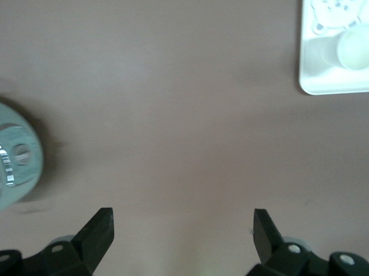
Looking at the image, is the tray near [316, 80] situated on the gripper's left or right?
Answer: right
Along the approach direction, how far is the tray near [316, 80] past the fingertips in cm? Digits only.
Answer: 33.7
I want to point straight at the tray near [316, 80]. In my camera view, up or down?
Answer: up
